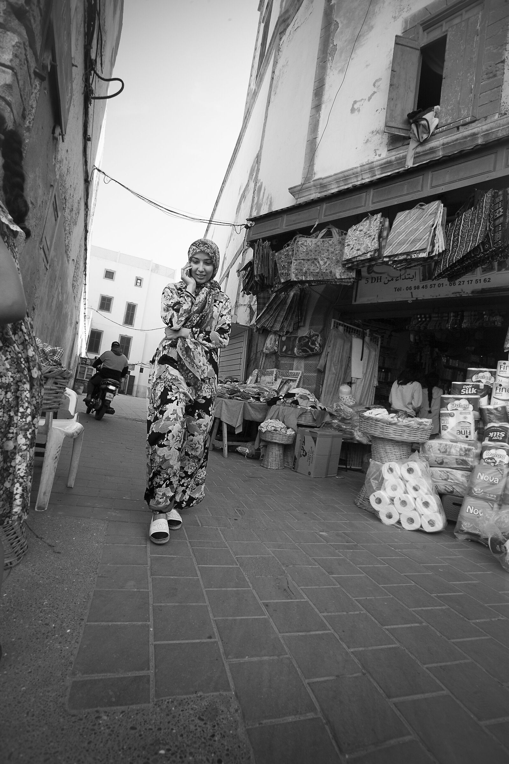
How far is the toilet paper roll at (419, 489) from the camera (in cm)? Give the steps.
Opposite edges: (407, 491), (428, 484)
Actual size ≈ 19.4 cm
Apparent size = √((428 − 407)² + (491 − 484)²) = 22 px
Focal length ≈ 380 px
Distance = focal length × actual size ÷ apparent size = 380 × 19.4 ÷ 22 = 335.1 cm
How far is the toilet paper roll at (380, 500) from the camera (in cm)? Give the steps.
Opposite edges: (371, 504), (387, 495)
Actual size ≈ 17.7 cm
Apparent size = √((387 − 371)² + (504 − 495)²) = 18 px
Distance = focal length × actual size ÷ apparent size = 380 × 17.7 ÷ 18 = 373.7 cm
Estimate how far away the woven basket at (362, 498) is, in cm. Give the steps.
Opposite edges: (362, 484), (372, 512)
Actual size ≈ 29.3 cm
Apparent size = √((372 − 362)² + (512 − 484)²) = 30 px
Distance = focal length × actual size ÷ apparent size = 380 × 29.3 ÷ 30 = 371.1 cm
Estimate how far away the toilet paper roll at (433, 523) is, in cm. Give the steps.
Opposite edges: (421, 522), (443, 522)
Actual size ≈ 19.3 cm
Apparent size = 443 − 421 = 22 px
Distance = focal length × actual size ÷ apparent size = 380 × 19.3 ÷ 22 = 333.4 cm
